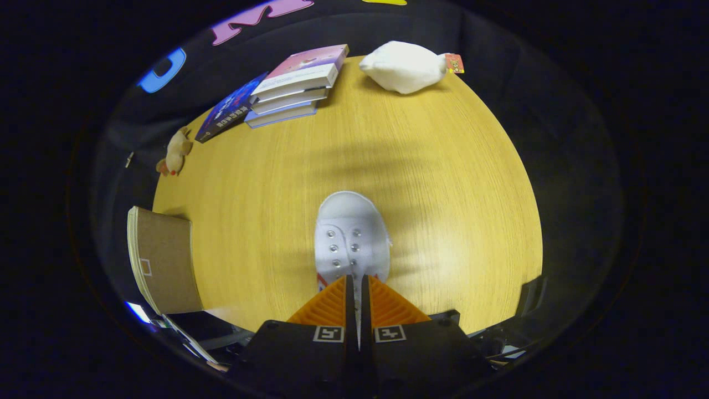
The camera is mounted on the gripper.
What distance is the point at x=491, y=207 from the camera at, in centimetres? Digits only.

21.2

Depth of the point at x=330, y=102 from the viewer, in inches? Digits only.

12.4

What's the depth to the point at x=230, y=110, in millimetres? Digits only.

283

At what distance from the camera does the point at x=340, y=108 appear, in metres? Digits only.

0.303

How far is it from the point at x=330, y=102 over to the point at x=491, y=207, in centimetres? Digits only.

36.7

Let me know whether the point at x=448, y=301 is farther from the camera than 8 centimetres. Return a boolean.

True

